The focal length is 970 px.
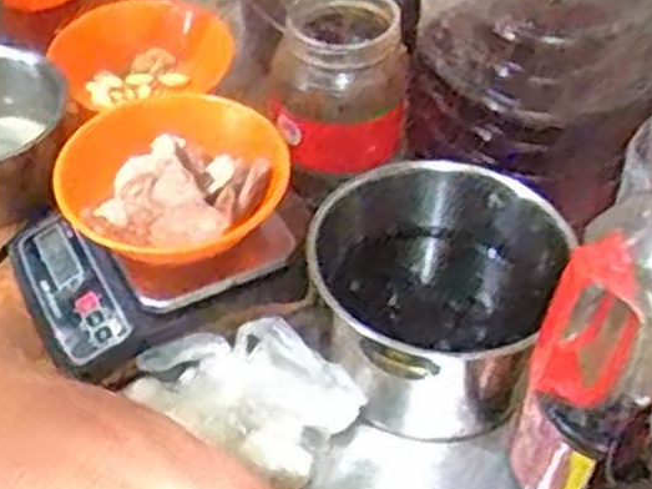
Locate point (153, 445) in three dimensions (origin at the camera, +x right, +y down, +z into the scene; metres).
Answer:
(-0.056, 0.066, 0.312)

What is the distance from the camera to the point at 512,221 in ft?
2.194

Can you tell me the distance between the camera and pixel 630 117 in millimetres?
681

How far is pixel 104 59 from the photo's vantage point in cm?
83.2

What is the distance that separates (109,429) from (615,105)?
46.1cm

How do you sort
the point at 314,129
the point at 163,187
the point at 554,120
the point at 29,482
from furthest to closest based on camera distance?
1. the point at 314,129
2. the point at 554,120
3. the point at 163,187
4. the point at 29,482

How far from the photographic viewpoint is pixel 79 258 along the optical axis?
690 mm

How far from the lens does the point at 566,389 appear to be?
1.781ft

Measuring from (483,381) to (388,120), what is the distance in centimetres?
20.2

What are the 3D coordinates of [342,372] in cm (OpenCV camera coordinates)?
(0.9, 8.2, 63.6)

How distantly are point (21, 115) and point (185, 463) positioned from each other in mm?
528

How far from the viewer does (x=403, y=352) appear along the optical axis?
0.582 metres

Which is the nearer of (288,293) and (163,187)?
(163,187)

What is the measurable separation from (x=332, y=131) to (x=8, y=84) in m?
0.265

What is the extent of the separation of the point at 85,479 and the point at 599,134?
0.488 meters

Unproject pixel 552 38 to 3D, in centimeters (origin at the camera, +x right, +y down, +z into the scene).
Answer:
(13.2, -12.4, 61.9)

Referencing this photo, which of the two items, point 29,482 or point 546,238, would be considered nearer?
point 29,482

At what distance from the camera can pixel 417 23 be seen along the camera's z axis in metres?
0.706

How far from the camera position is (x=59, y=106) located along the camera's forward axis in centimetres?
75.9

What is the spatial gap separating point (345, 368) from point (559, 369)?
14.3cm

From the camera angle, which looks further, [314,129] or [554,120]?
[314,129]

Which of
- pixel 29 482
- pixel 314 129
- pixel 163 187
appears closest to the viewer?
pixel 29 482

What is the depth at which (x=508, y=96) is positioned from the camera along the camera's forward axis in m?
0.664
